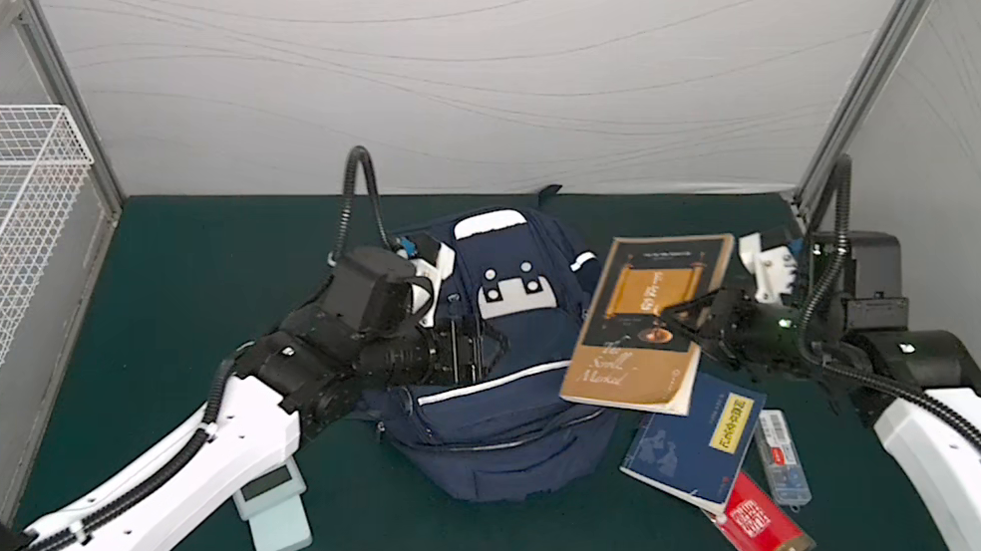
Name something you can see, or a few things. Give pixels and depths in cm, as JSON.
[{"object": "red box", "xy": [765, 534], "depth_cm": 87.2}]
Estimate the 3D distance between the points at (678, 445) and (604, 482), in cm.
10.9
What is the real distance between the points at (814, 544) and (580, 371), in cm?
36.7
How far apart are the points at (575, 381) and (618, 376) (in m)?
0.06
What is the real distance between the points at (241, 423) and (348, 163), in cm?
22.6
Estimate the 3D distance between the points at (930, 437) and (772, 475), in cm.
45.5
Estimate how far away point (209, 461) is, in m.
0.49
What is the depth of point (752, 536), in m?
0.87
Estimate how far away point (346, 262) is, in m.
0.60
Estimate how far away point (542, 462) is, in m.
0.88
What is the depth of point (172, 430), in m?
0.50
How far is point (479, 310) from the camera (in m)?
1.04
